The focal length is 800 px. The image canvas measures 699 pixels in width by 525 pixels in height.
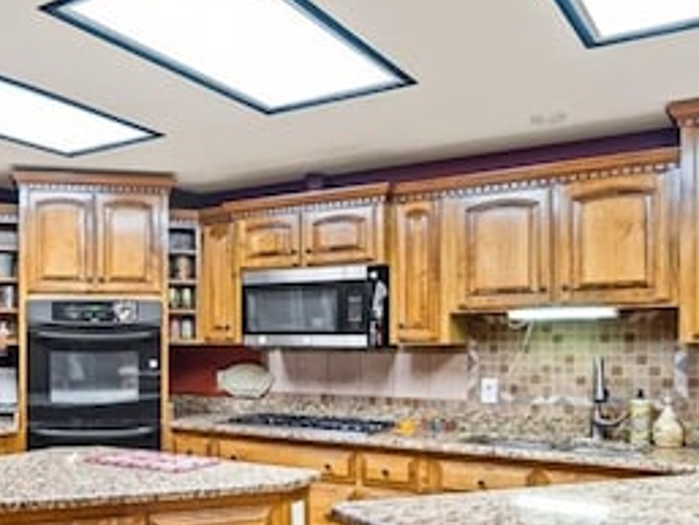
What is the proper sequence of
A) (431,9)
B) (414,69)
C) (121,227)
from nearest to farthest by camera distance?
(431,9) → (414,69) → (121,227)

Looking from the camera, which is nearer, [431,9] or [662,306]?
[431,9]

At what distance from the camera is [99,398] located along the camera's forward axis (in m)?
4.16

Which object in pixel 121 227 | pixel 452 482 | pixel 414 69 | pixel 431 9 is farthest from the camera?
pixel 121 227

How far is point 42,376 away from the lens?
13.2ft

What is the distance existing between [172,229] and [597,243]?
7.76ft

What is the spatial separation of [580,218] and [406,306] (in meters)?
0.91

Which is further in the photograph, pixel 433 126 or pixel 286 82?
pixel 433 126

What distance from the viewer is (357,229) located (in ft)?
14.2

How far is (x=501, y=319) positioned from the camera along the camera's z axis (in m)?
4.27

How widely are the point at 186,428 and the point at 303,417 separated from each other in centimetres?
69

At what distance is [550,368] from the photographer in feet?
13.6

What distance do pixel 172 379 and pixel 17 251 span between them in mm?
1424

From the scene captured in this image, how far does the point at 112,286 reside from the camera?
4270mm

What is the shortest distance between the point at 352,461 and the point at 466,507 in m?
2.42

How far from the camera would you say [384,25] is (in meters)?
2.53

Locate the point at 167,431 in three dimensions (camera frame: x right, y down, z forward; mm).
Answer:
(-1028, 949, 4321)

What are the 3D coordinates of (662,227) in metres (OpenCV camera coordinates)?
(1.27, -0.13, 3.68)

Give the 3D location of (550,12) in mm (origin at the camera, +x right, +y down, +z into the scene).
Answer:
(549, -706, 2493)

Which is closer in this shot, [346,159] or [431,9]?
[431,9]

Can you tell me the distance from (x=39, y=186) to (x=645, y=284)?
2.99 m

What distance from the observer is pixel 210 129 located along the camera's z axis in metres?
3.59

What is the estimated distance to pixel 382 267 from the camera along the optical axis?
4246 mm
